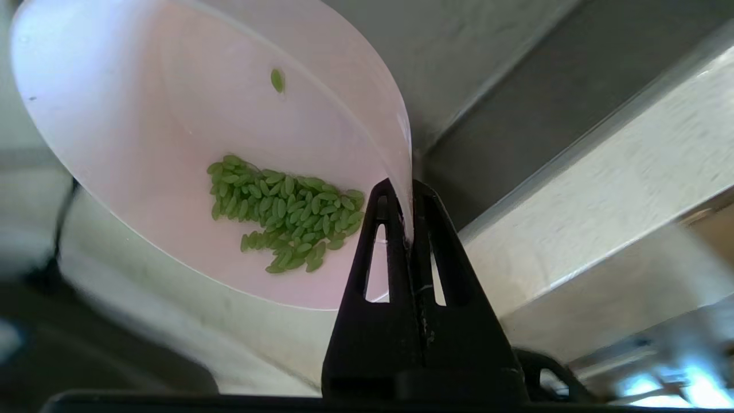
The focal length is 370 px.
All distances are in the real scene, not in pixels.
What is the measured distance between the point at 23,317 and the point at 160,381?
0.152 metres

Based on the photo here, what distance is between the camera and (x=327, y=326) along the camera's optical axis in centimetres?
42.5

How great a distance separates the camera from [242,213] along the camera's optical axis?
0.181 m

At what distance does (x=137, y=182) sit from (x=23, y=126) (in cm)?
27.4

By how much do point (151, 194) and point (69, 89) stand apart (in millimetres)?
53

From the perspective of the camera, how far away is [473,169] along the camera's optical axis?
0.382 metres

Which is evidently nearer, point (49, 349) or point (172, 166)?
point (172, 166)

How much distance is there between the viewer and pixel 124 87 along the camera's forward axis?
5.70 inches

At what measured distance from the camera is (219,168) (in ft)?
0.591

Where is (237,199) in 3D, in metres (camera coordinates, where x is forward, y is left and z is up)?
(0.180, 0.064, 0.004)

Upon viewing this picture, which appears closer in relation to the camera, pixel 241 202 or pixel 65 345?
pixel 241 202

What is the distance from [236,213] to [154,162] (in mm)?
43

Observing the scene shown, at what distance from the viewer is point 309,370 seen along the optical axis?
48.3 cm

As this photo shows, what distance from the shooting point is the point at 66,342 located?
39.0 centimetres

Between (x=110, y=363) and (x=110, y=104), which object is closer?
(x=110, y=104)

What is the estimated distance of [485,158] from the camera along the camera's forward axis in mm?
374

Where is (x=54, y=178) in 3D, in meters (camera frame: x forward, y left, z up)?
(0.357, 0.305, 0.028)

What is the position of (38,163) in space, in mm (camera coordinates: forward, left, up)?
(349, 314, 42)

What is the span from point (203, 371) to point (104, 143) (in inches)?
16.73

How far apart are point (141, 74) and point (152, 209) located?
2.31 inches

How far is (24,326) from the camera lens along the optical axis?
0.372 meters
